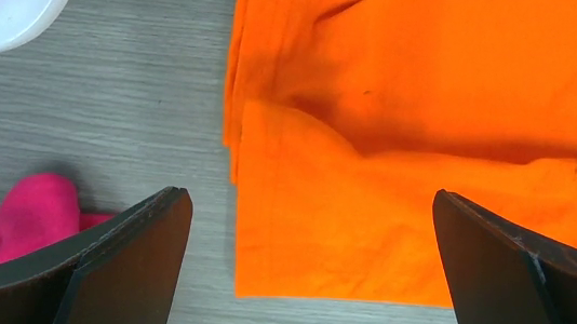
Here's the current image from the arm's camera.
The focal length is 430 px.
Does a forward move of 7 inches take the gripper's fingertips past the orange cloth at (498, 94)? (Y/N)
Y
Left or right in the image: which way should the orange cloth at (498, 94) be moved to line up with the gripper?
left
